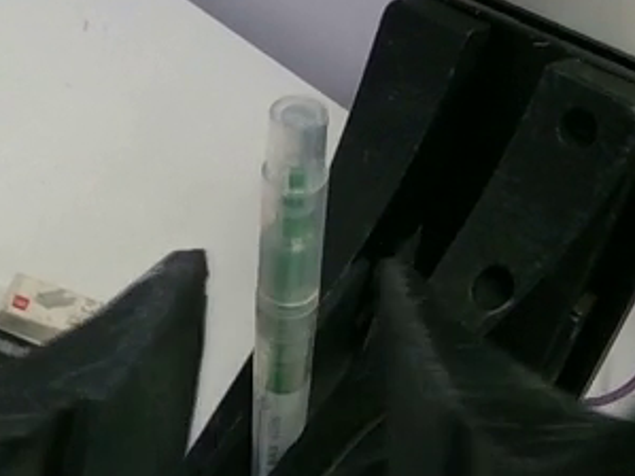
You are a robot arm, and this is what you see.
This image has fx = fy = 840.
Measured from the camera, the farther of the surface at [421, 313] and the surface at [568, 300] is the surface at [568, 300].
As far as I can tell, the surface at [393, 277] is 13 centimeters from the camera.
From the lens, the surface at [404, 217] is about 18 centimeters away.
The segment joining the surface at [103, 398] and the surface at [568, 300] has a length of 11 centimeters.
The distance from the surface at [86, 394] to the surface at [393, 277] is 6 centimeters.
Between the surface at [404, 217] and the surface at [421, 313], the distance is 7 centimeters.
Seen from the camera, the surface at [37, 273] lies further off than the surface at [86, 394] by about 43 centimeters.
The photo places the surface at [103, 398] at a depth of 9 centimeters.
